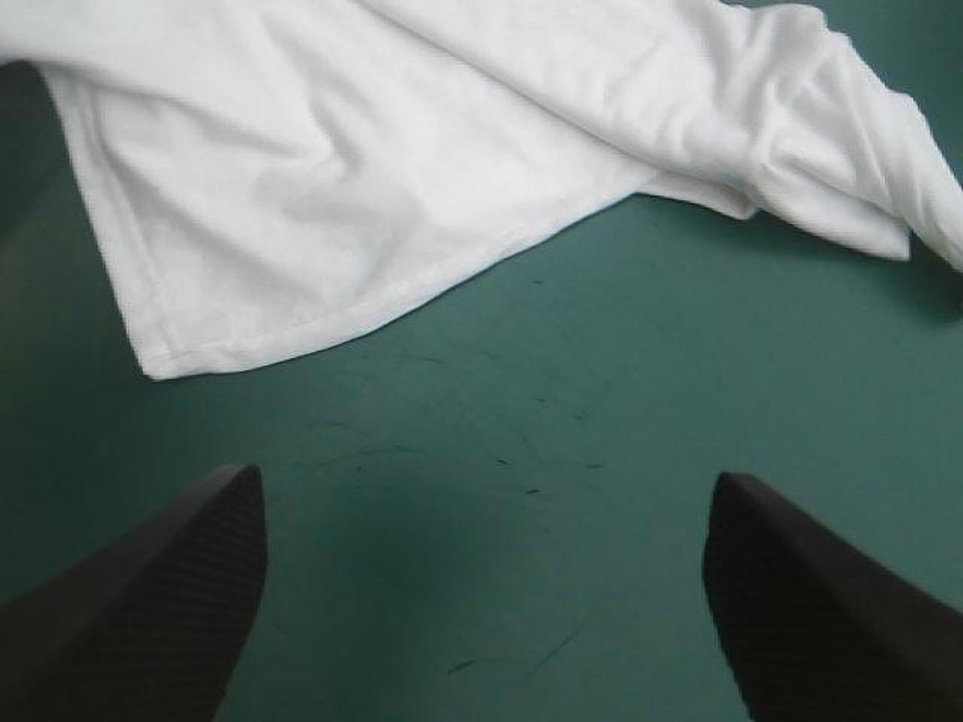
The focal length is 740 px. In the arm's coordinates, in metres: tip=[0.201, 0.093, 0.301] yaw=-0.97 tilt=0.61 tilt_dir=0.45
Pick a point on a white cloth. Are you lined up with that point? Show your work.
White cloth: at (298, 166)
Spot straight below the gripper: (426, 513)
Gap right in the picture ≈ -0.068 m
Gap up in the picture ≈ 0.161 m
Picture right, in the arm's axes = (cos(yaw), sin(yaw)) = (cos(-0.97), sin(-0.97)) = (0.565, -0.825)
Picture up, in the arm's axes = (-sin(yaw), cos(yaw)) = (0.825, 0.565)
Move = gap right * picture right + gap up * picture up = -0.068 * (0.565, -0.825) + 0.161 * (0.825, 0.565) = (0.094, 0.147) m
Goal = tip + move = (0.201, 0.093) + (0.094, 0.147) = (0.295, 0.240) m
Distance to move = sqrt(0.094^2 + 0.147^2) = 0.174 m
Lined up (within 0.02 m)? 0.174 >= 0.02, so no
